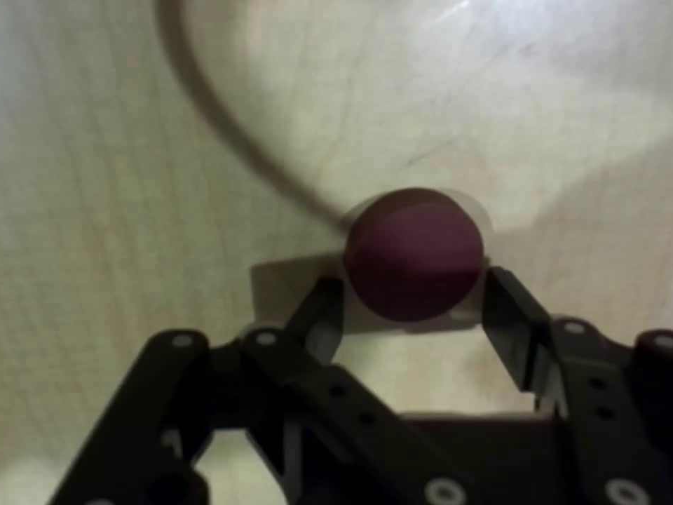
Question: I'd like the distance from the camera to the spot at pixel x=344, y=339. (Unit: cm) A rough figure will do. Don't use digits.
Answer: seventeen centimetres

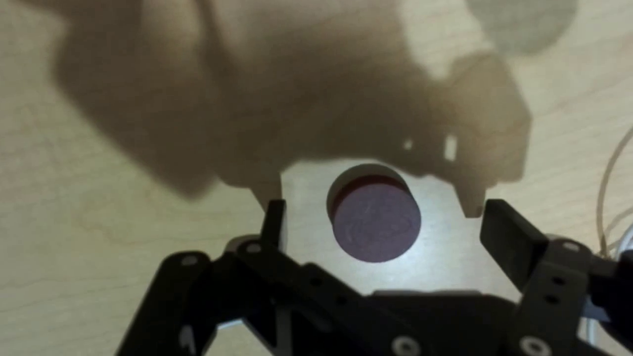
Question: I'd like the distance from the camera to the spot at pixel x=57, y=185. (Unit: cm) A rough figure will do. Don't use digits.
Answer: seventeen centimetres

